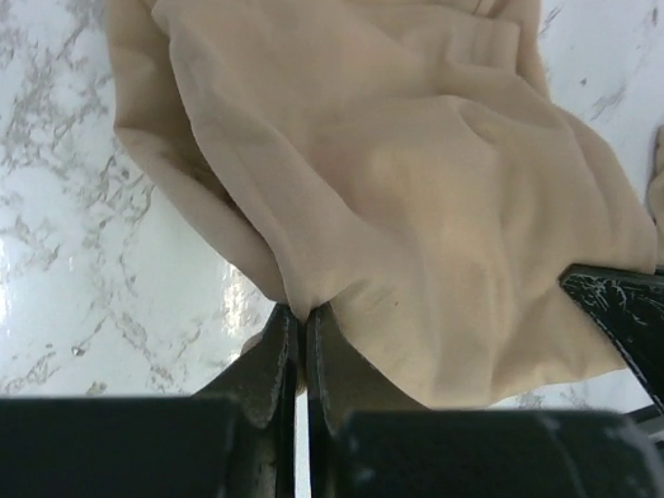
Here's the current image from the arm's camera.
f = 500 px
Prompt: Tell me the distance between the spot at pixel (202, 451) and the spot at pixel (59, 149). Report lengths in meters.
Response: 0.239 meters.

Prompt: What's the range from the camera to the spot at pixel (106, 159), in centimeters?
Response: 23.9 centimeters.

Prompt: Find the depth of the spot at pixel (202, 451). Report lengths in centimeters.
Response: 3.2 centimeters.

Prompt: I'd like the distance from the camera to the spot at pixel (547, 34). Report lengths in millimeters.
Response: 339 millimeters.

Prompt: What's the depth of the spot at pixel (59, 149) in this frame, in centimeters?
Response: 22.9 centimeters.

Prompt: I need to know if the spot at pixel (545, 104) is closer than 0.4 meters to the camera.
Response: Yes.

